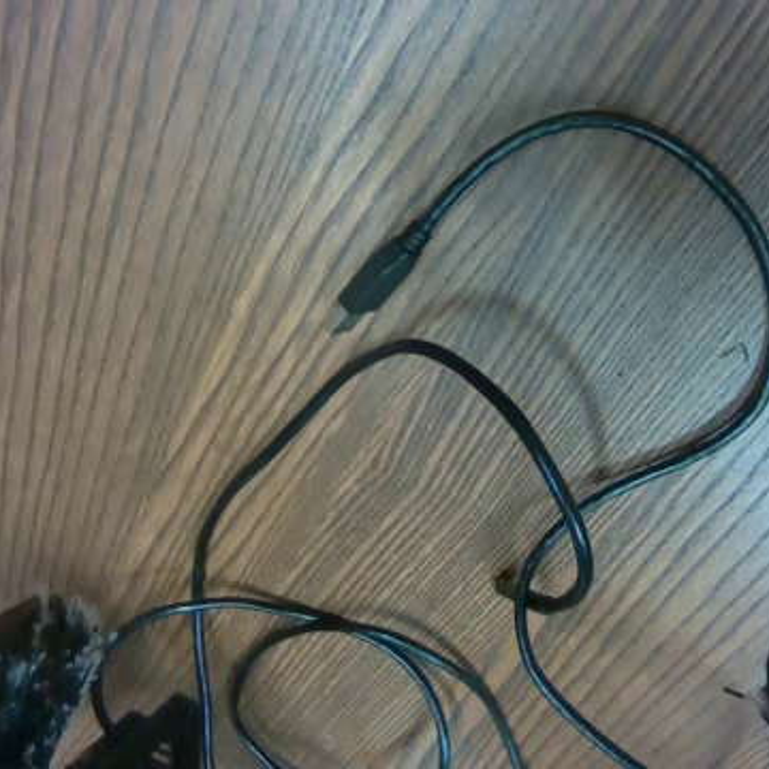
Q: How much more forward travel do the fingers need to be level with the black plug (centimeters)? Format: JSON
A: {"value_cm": 15.4}
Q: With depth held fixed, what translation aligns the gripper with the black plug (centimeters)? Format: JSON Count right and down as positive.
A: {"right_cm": -1.8, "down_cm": -0.7}
